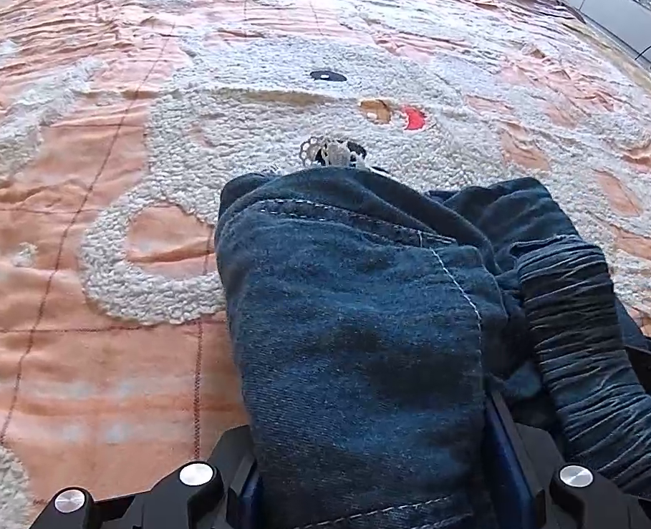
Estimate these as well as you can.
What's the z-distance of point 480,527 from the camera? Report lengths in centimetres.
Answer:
approximately 8.4 centimeters
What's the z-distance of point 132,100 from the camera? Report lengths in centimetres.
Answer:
approximately 28.8 centimeters
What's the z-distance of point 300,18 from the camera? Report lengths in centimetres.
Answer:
approximately 45.0 centimeters
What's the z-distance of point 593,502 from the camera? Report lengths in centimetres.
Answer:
approximately 5.9 centimeters
